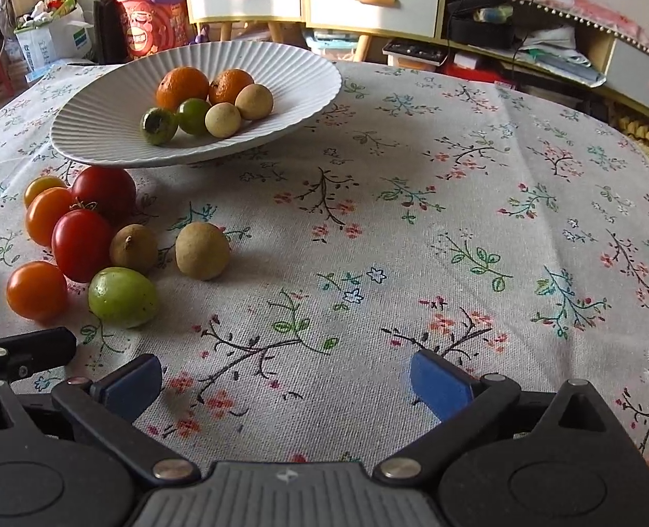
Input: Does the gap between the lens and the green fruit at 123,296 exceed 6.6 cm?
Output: Yes
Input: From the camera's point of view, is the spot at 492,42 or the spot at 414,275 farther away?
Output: spot at 492,42
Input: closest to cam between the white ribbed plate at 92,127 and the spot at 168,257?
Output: spot at 168,257
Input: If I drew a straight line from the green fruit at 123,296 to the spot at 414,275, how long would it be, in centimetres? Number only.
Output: 13.3
